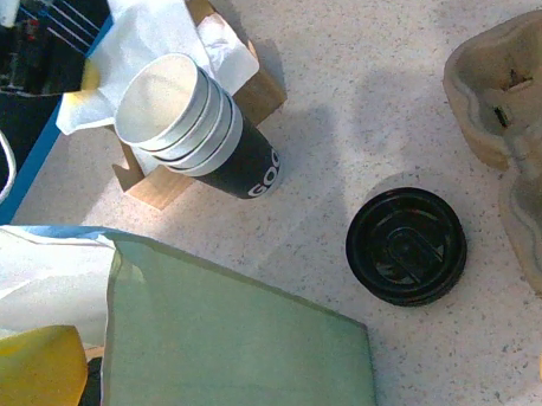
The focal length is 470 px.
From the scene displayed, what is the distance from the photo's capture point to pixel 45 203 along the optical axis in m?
0.714

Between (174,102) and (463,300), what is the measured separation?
0.987ft

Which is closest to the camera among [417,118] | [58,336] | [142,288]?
[58,336]

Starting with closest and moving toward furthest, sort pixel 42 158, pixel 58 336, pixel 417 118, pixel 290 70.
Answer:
1. pixel 58 336
2. pixel 417 118
3. pixel 290 70
4. pixel 42 158

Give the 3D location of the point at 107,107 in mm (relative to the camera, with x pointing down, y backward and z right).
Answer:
(-106, -516, -179)

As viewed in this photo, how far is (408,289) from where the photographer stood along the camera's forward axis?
1.119ft

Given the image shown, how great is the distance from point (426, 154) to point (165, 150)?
0.229m

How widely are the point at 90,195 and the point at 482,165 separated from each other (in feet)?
1.677

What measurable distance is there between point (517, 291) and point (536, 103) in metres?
0.143

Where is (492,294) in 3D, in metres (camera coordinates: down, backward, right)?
(0.068, -0.340, 0.167)

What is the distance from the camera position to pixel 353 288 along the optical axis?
1.319 feet

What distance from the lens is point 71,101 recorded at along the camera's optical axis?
0.513 meters

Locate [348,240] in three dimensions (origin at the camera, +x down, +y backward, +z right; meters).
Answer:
(0.030, -0.372, 0.063)

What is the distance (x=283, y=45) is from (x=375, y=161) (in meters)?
0.222

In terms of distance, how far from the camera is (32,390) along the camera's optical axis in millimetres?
83

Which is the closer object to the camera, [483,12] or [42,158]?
[483,12]

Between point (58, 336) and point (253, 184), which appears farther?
point (253, 184)

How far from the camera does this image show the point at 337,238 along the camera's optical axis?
16.84 inches

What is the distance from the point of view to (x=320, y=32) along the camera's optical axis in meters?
0.542

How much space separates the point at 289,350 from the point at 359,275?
0.115m

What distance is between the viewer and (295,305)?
28.4 centimetres

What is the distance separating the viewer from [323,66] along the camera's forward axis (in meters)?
0.519
